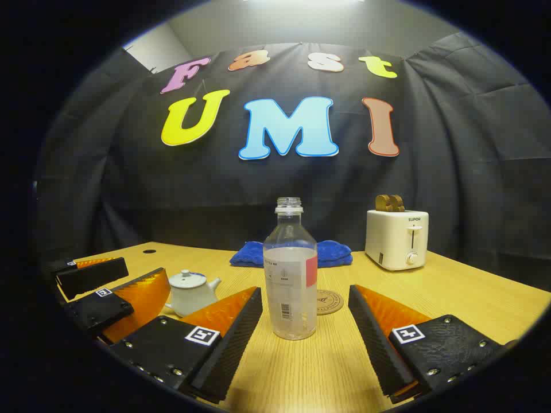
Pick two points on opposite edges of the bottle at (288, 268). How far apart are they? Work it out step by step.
Physical size ~ 5.8 cm
Edge pixels: (264, 268), (317, 268)
Apparent size = 317 - 264 = 53 px
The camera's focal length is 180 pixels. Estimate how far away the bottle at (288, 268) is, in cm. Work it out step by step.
Depth = focal length * physical size / apparent size = 180 * 5.8 / 53 = 19.7 cm
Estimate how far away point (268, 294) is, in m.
0.194
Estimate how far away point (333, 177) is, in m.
0.649
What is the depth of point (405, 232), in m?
0.398
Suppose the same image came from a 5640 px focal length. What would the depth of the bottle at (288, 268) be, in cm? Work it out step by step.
Depth = focal length * physical size / apparent size = 5640 * 5.8 / 53 = 617.2 cm
